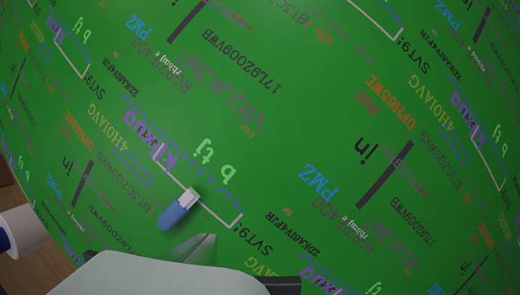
How far from the tips of my gripper is the plug?
(A) 8.7 cm
(B) 5.5 cm
=> (B)
How far from the tips of my gripper is the point at [221, 98]?
(A) 10.4 cm
(B) 15.4 cm
=> (A)
How far from the tips of my gripper is the point at [316, 204]?
(A) 3.9 cm
(B) 9.1 cm
(C) 2.6 cm
(D) 6.0 cm
=> (B)
